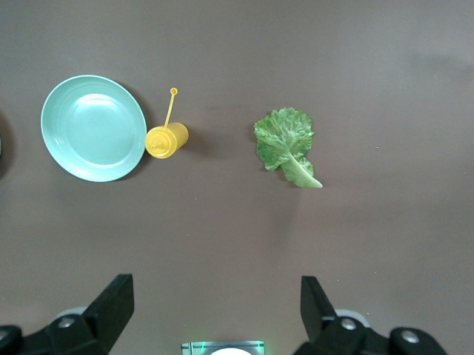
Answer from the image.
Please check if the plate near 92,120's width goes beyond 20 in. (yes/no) no
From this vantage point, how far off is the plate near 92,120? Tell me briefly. Looks like 21.6 in.
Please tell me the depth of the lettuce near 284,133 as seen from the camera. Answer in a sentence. The depth is 21.5 in.
